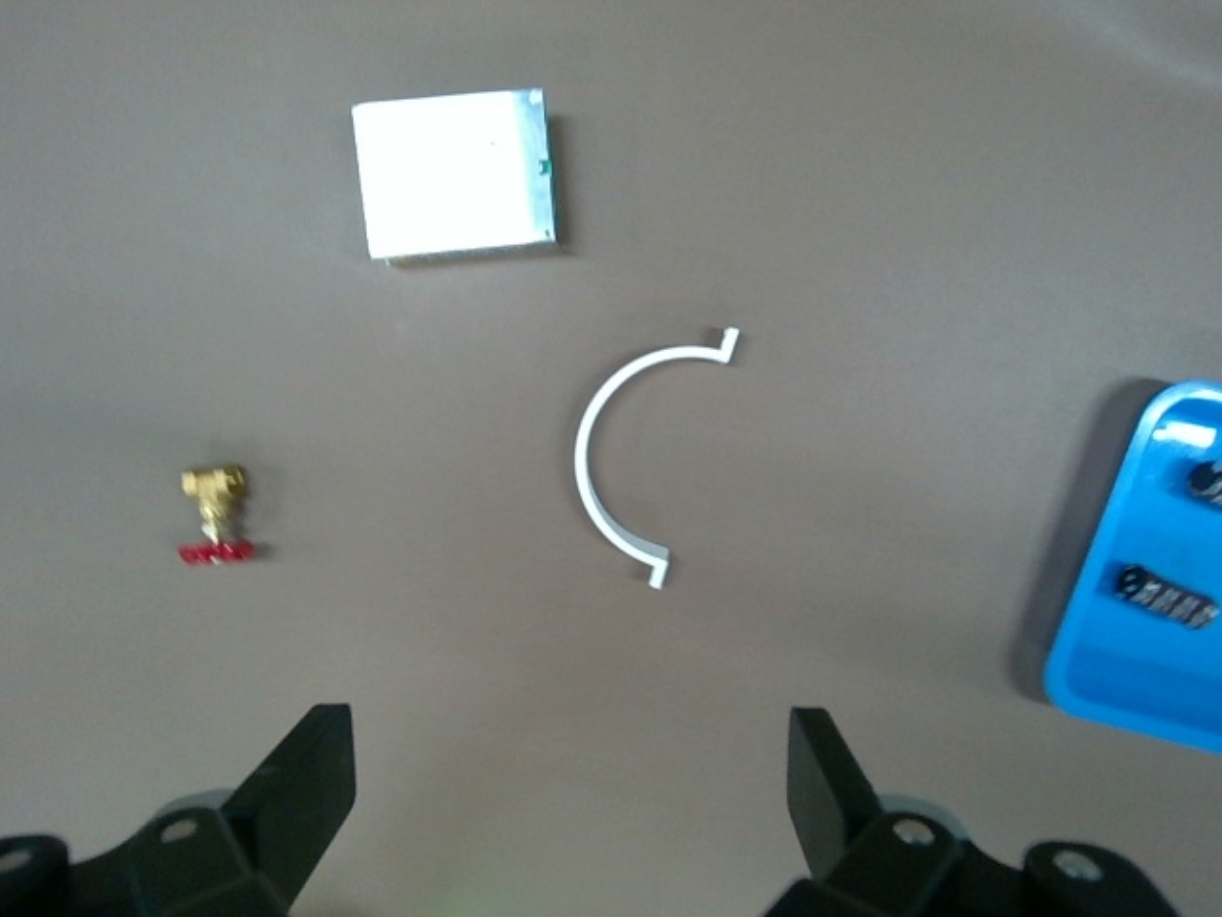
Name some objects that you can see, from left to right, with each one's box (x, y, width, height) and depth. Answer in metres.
1. brass valve: [181, 464, 65, 80], 0.558 m
2. white curved plastic part: [575, 327, 164, 261], 0.560 m
3. blue plastic tray: [1044, 382, 178, 371], 0.585 m
4. black cylindrical part: [1115, 565, 103, 64], 0.547 m

